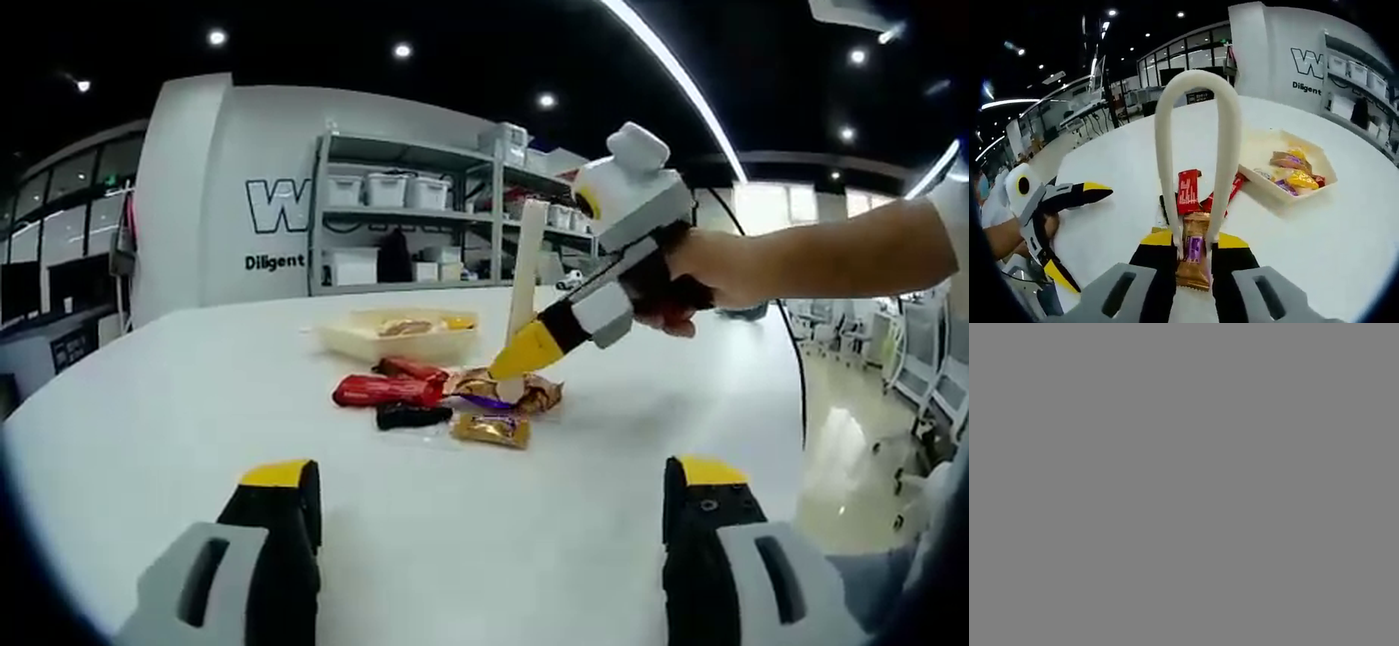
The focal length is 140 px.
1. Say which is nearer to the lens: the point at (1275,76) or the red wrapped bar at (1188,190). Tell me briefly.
The red wrapped bar at (1188,190), I think.
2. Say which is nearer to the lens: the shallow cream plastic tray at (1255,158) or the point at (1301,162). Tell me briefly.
The point at (1301,162), I think.
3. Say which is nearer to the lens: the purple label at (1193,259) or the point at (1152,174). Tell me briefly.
The purple label at (1193,259), I think.
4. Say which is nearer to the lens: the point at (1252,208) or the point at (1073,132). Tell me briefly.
The point at (1252,208), I think.
